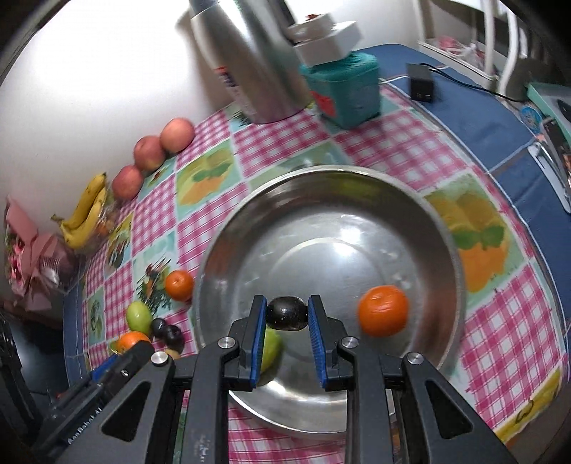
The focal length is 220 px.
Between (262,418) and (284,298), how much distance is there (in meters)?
0.106

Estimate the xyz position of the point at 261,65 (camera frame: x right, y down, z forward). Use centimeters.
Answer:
(-3.1, -23.5, 21.5)

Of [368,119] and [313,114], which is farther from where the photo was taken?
[313,114]

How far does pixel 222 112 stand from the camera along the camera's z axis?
0.376m

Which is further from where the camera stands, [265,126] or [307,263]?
[265,126]

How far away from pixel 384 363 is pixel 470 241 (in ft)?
0.531

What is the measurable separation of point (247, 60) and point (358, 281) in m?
0.292

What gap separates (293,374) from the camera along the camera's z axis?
168 millimetres

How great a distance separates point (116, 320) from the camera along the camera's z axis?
0.283 m

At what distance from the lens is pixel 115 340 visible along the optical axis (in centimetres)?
26.9

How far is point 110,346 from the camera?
0.894ft

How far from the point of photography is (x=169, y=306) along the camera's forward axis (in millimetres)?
245

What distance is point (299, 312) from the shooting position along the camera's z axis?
11.7 cm

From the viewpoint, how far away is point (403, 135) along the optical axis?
211 millimetres

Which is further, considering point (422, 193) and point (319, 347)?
point (422, 193)

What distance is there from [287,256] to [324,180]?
0.081m

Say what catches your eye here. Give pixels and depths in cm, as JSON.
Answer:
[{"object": "steel bowl", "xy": [228, 243], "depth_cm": 21.5}, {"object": "dark plum", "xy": [287, 314], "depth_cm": 11.5}, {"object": "green fruit", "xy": [270, 348], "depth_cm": 16.2}]

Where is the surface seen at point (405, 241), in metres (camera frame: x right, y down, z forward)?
(0.105, -0.004, 0.170)
